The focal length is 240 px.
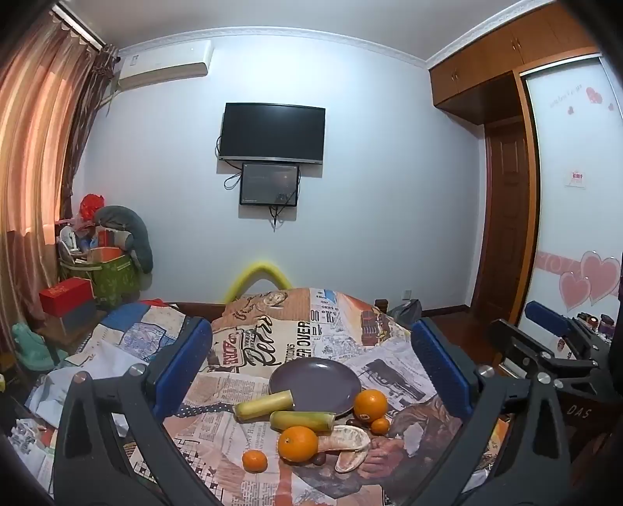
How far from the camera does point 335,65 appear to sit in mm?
1529

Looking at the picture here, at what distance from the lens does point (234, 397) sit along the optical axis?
38.8 centimetres

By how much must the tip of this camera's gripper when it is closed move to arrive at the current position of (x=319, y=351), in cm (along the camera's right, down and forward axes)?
(2.2, 24.6, 50.2)

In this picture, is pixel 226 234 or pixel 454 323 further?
pixel 454 323

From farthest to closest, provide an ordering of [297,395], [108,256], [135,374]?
[108,256]
[297,395]
[135,374]

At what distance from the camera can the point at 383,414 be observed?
34.1 cm

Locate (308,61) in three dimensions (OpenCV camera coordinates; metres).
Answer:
(-0.033, -1.525, 1.485)

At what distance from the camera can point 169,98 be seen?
1.344 m

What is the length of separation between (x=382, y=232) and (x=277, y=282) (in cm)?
90.7

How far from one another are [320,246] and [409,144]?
1154 mm

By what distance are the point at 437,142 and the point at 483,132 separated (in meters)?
0.689

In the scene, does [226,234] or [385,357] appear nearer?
[385,357]

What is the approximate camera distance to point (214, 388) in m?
0.409

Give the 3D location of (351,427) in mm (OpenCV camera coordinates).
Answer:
(64, 284, 306)

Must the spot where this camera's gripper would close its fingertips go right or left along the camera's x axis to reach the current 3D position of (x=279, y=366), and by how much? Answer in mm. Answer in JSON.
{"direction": "left", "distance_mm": 80}

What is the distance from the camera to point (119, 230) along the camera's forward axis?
50.41 inches

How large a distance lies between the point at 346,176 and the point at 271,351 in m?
1.422

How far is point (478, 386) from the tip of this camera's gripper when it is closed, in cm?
9.4

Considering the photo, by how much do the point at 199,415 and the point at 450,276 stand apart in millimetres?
2369

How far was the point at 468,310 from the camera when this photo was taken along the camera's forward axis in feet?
7.014

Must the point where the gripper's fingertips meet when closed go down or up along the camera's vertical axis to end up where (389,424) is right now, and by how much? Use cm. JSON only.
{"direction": "down", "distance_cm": 26.8}

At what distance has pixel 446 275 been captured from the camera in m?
2.073

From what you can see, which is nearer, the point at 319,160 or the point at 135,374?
the point at 135,374

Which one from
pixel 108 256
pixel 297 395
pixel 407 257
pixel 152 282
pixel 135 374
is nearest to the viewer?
pixel 135 374

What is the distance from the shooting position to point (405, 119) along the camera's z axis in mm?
1715

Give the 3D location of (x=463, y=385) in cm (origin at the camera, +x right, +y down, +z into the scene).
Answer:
(5.5, 4.9, 6.4)

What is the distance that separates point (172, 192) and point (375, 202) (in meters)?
1.536
